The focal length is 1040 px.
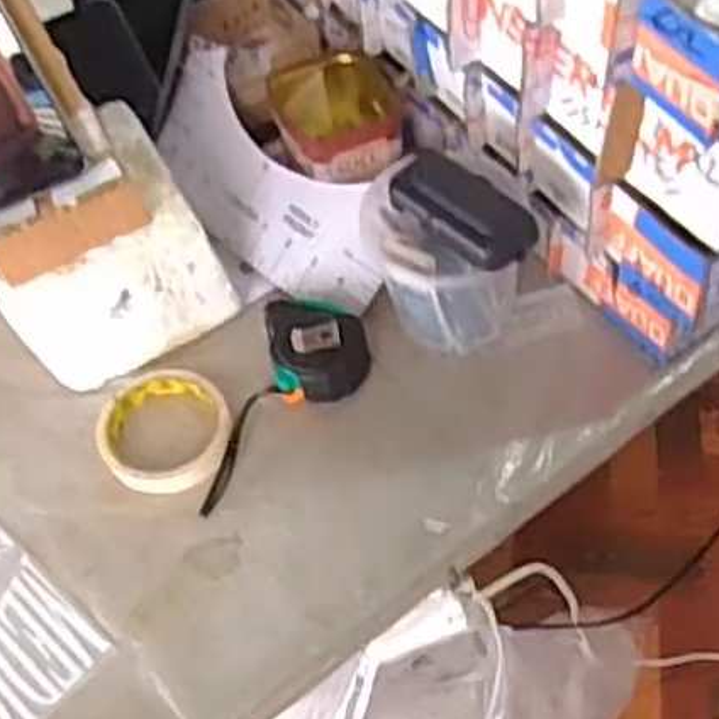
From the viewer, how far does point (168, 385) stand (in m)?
0.82

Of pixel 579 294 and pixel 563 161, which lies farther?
pixel 579 294

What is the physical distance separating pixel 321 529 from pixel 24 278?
255 mm

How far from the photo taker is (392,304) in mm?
809

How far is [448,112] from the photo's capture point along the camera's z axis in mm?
834

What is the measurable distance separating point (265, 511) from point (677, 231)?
1.114 ft

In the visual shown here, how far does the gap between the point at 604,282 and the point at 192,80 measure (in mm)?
386

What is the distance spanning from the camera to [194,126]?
0.92 m

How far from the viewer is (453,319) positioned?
2.651 feet

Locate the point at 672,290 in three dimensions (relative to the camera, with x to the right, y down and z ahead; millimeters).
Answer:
(208, -46, 678)

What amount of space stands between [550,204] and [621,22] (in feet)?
0.74

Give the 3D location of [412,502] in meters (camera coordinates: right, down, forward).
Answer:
(0.038, 0.100, 0.724)

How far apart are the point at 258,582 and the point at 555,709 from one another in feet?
1.76

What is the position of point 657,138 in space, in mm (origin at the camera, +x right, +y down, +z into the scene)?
(176, -129, 613)

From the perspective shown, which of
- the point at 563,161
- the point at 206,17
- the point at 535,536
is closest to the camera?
the point at 563,161

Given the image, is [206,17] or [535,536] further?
[535,536]

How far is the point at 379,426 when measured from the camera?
78.1cm

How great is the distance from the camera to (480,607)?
2.504ft

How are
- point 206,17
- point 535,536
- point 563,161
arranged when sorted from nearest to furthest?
1. point 563,161
2. point 206,17
3. point 535,536

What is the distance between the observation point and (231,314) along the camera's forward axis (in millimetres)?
835

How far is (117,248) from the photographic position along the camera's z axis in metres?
0.76

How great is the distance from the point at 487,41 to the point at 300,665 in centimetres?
43.2
